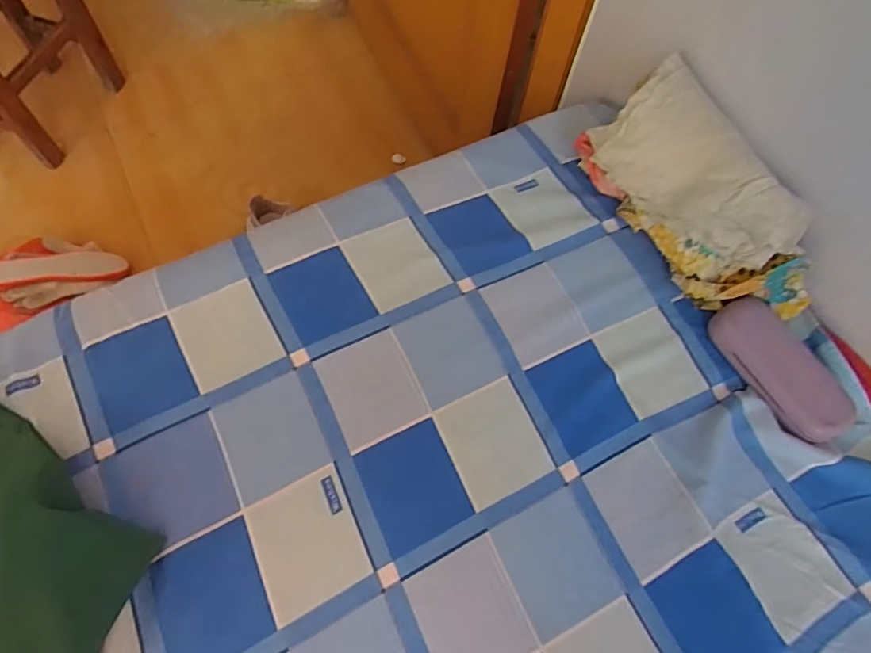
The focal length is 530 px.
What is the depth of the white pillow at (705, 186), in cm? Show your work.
Edge pixels: (624, 105), (798, 315)
Physical size ~ 30.0 cm
Size in the image = sqrt((798 - 624)**2 + (315 - 105)**2) = 273 px
Distance from the camera = focal length * physical size / size in the image = 530 * 30.0 / 273 = 58.2 cm
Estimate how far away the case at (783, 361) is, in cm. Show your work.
Edge pixels: (727, 304), (839, 437)
Physical size ~ 18.1 cm
Size in the image = sqrt((839 - 727)**2 + (437 - 304)**2) = 174 px
Distance from the camera = focal length * physical size / size in the image = 530 * 18.1 / 174 = 55.1 cm
